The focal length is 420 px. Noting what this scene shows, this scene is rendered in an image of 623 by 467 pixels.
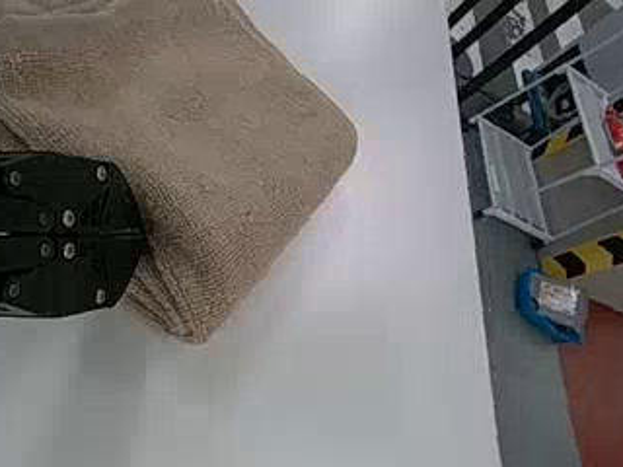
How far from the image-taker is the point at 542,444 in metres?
1.562

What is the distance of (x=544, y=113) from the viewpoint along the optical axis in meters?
2.290

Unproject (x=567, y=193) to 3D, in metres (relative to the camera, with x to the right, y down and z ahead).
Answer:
(1.174, -0.184, 2.012)

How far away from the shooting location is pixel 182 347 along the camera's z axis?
0.682 feet

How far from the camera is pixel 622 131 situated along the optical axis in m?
1.677

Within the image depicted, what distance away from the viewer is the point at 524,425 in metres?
1.551

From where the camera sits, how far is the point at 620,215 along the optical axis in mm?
1801

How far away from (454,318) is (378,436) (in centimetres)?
11.6

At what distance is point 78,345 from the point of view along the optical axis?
0.182m

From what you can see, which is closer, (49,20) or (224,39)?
(49,20)

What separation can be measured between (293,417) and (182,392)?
0.063 metres

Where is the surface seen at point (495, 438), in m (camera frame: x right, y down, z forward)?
(0.127, 0.143, 0.301)

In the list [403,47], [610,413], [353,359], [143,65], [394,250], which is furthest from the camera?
[610,413]

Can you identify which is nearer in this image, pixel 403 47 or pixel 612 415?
pixel 403 47

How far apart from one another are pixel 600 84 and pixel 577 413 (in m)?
1.491

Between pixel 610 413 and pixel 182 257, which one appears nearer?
pixel 182 257

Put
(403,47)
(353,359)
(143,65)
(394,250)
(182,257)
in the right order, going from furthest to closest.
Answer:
1. (403,47)
2. (394,250)
3. (353,359)
4. (143,65)
5. (182,257)

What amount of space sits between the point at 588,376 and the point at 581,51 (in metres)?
1.579

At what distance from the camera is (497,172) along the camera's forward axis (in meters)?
1.983

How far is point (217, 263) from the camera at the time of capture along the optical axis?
0.195 m

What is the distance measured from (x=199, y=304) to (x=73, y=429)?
7.2cm

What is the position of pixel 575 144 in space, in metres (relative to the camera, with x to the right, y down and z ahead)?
(1.256, -0.424, 2.089)

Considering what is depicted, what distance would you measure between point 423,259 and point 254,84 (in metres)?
0.181
